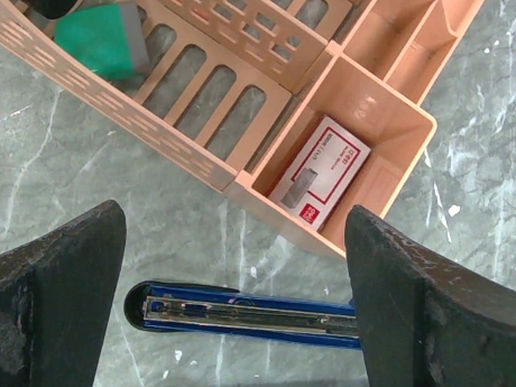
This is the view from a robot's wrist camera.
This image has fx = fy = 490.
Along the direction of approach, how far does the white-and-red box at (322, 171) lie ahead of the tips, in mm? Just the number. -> 105
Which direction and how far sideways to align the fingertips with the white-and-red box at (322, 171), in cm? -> right by 4.8
